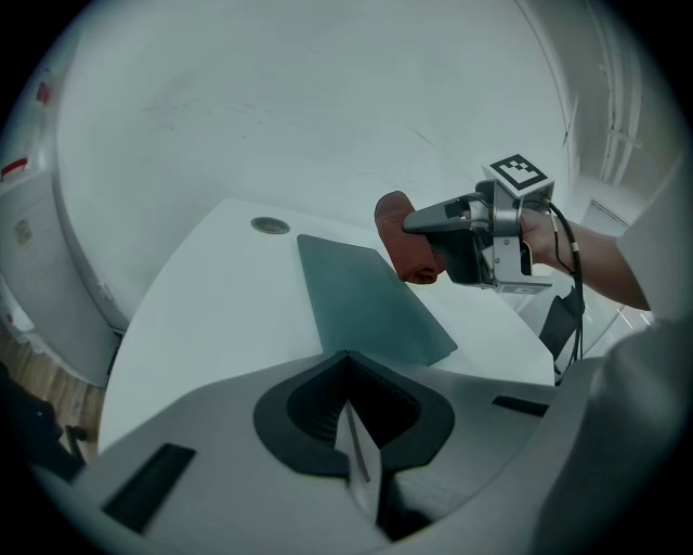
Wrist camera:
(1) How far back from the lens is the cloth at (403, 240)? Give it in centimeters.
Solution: Depth: 20.8 cm.
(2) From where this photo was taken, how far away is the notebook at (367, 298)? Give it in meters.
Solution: Looks like 0.192 m.
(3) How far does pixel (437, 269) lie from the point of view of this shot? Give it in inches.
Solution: 7.5 in.
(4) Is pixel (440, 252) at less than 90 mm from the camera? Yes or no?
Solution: No.
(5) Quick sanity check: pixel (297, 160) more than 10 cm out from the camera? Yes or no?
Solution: Yes.
